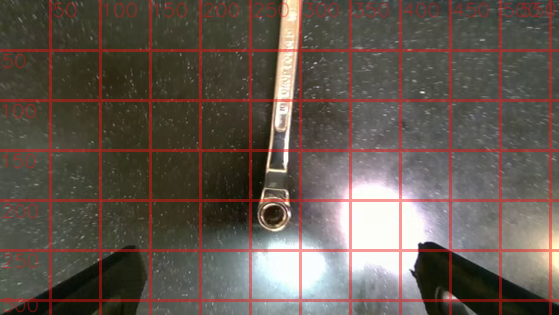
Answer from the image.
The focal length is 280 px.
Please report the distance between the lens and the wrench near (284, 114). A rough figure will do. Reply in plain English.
The camera's distance to the wrench near (284, 114) comes out to 172 mm.
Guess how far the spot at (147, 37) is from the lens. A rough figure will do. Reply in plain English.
The camera's distance to the spot at (147, 37) comes out to 171 mm.
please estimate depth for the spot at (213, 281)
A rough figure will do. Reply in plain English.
By my estimate, the spot at (213, 281) is 176 mm from the camera.
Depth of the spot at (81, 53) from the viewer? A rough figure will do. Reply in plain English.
By my estimate, the spot at (81, 53) is 170 mm from the camera.
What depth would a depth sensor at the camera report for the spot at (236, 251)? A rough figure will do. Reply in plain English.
The spot at (236, 251) has a depth from the camera of 176 mm.
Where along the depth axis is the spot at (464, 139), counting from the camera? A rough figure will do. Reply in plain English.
The scene depth at the spot at (464, 139) is 179 mm.
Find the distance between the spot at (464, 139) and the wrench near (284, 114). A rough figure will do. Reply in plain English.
In the real scene, the spot at (464, 139) and the wrench near (284, 114) are separated by 117 mm, point to point.
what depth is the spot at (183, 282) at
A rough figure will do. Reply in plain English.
The distance from the camera to the spot at (183, 282) is 176 mm.
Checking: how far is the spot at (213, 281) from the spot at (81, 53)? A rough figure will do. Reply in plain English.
Taking depth into account, the spot at (213, 281) and the spot at (81, 53) are 161 mm apart.
